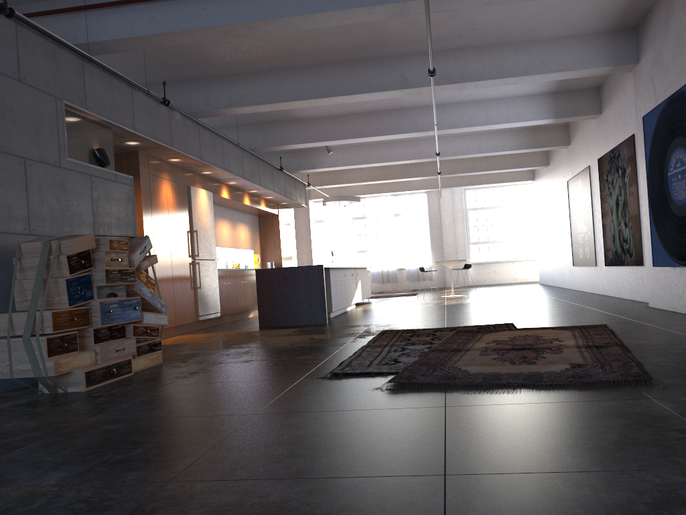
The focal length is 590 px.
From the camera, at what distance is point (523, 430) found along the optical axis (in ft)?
9.01

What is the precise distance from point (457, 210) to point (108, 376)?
1899cm

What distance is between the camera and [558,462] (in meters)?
2.29

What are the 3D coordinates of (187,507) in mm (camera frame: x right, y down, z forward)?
(-635, 833, 2083)

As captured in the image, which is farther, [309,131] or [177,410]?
[309,131]

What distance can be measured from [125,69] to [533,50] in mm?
5932

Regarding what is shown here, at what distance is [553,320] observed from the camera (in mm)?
7670

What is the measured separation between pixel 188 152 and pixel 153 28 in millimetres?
2738

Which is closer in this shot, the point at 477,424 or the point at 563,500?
the point at 563,500

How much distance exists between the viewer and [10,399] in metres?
4.52

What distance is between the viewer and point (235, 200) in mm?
12218

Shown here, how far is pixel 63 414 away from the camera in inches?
152

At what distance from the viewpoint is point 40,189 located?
5.55 m

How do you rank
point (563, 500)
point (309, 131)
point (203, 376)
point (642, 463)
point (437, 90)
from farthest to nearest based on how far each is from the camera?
point (309, 131)
point (437, 90)
point (203, 376)
point (642, 463)
point (563, 500)

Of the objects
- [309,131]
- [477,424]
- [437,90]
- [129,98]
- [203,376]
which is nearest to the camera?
[477,424]

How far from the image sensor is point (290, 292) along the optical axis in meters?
9.67

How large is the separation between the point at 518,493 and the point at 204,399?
101 inches

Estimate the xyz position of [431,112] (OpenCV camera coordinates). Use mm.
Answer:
(1233, -3094, 11667)

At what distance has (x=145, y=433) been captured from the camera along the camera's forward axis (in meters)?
3.19

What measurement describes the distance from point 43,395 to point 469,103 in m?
9.31

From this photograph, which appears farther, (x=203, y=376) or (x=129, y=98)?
(x=129, y=98)

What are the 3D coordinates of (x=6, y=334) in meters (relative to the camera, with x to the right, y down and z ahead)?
(-2.81, 0.49, 4.60)

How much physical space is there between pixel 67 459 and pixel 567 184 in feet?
45.2
